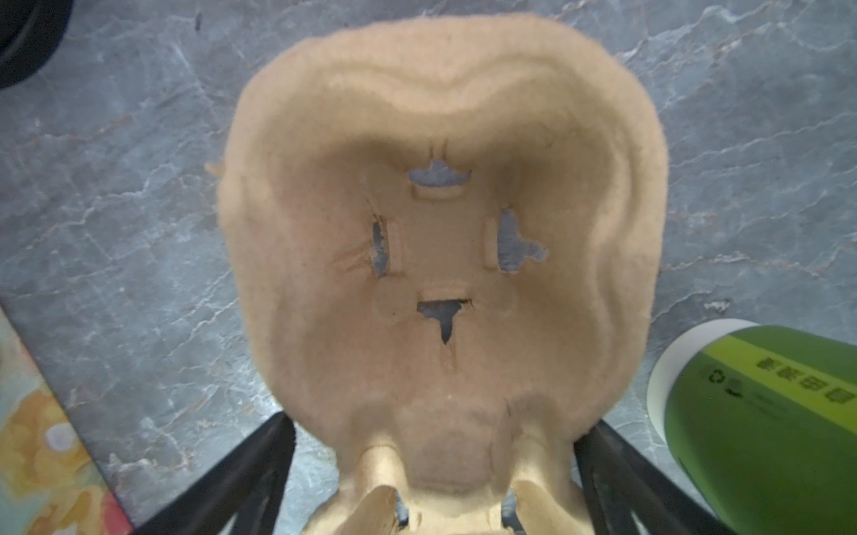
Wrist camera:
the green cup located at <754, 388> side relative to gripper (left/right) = Right.
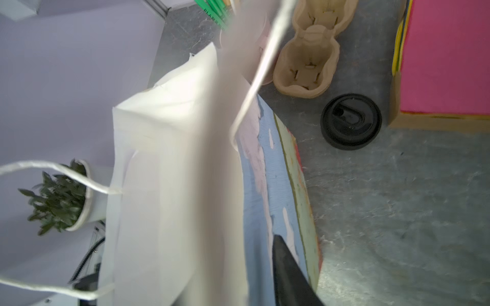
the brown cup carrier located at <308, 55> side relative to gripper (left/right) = Right.
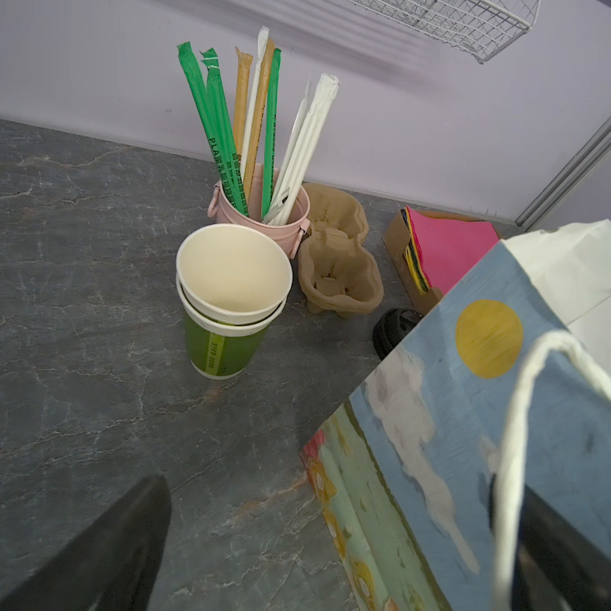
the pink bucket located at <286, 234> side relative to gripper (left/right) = Left.
